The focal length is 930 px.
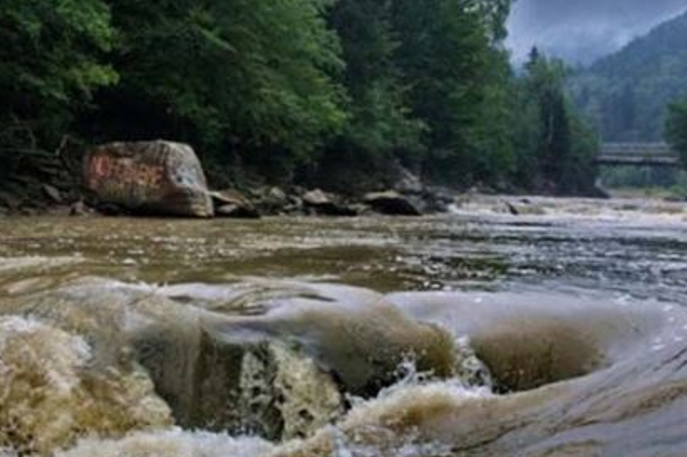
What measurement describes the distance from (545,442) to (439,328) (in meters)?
1.62

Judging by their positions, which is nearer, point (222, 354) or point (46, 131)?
point (222, 354)

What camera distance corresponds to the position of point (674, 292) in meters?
7.56

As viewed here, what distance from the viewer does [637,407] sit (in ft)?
15.0

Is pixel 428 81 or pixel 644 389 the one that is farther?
pixel 428 81

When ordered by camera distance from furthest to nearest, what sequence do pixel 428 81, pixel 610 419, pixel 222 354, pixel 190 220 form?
pixel 428 81 → pixel 190 220 → pixel 222 354 → pixel 610 419

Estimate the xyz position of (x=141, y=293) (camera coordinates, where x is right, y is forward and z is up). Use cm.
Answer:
(-128, 604, -42)

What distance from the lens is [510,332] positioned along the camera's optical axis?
236 inches

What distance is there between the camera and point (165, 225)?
1464cm

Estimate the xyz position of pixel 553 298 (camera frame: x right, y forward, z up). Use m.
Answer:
(1.57, 6.85, -0.53)

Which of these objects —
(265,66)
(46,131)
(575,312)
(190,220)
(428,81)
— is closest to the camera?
(575,312)

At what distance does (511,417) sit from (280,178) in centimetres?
2365

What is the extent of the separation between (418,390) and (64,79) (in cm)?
1434

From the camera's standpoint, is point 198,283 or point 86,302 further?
point 198,283

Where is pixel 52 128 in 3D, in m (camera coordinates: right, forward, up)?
(-5.82, 19.14, 2.02)

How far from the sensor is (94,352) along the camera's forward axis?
5361mm

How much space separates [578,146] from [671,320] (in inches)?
2947

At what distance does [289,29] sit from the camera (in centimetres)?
2505

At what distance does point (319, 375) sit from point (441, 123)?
135ft

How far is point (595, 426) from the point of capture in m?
4.45

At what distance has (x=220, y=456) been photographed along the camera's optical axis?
4.53 metres

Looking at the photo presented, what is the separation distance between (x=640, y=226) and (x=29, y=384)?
58.0 ft

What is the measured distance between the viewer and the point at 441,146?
4653 centimetres
